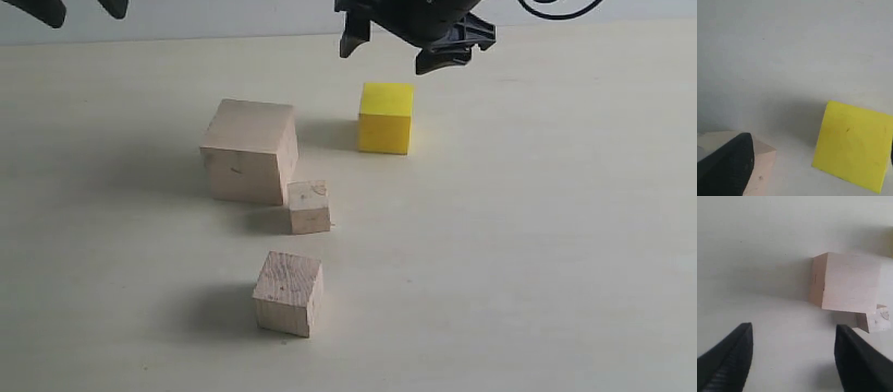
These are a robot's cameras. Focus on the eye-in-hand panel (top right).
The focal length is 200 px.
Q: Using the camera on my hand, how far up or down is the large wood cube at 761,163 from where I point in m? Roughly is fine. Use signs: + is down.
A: 0.09
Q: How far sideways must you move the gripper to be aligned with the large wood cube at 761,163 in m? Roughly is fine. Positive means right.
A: -0.07
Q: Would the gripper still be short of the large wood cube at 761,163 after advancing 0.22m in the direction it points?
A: No.
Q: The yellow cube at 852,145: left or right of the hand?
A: right
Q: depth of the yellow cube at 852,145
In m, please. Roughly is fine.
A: 0.16
